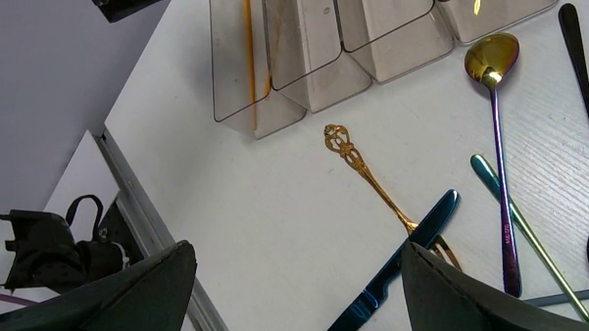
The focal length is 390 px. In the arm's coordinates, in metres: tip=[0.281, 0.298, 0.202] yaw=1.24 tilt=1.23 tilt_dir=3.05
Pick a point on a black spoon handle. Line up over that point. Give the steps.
Black spoon handle: at (569, 21)
Going straight down, the gripper lands at: (439, 283)
Offset right in the picture ≈ 0.114 m
Offset up in the picture ≈ 0.183 m
Picture right, in the arm's axes = (cos(yaw), sin(yaw)) = (cos(1.24), sin(1.24)) = (0.325, 0.946)
Picture up, in the arm's axes = (-sin(yaw), cos(yaw)) = (-0.946, 0.325)
Move = offset right × picture right + offset up × picture up = 0.114 × (0.325, 0.946) + 0.183 × (-0.946, 0.325) = (-0.136, 0.167) m
Target = tip + move = (0.281, 0.298) + (-0.136, 0.167) = (0.145, 0.465) m
Length of the move = √((-0.136)² + 0.167²) = 0.215 m
Lined up before the move (within 0.02 m)? 0.215 ≥ 0.02, so no
